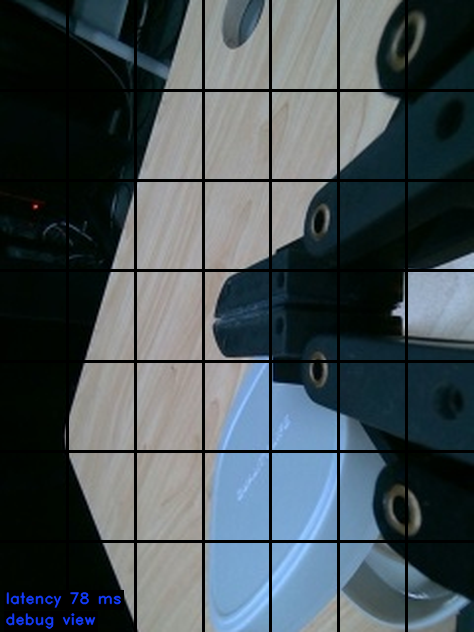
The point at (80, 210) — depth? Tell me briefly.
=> About 178.3 cm from the camera.
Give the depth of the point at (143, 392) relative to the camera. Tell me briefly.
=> Somewhere near 44.0 cm.
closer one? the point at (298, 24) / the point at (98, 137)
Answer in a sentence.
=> The point at (298, 24) is nearer the lens.
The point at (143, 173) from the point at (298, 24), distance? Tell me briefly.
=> roughly 21.0 cm
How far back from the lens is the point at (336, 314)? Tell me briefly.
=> Roughly 8.2 cm.
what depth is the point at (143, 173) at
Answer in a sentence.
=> I'd say 45.4 cm.
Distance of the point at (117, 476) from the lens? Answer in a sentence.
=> That's 47.6 cm.
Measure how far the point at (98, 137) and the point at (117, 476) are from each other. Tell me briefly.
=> Around 124.7 cm.
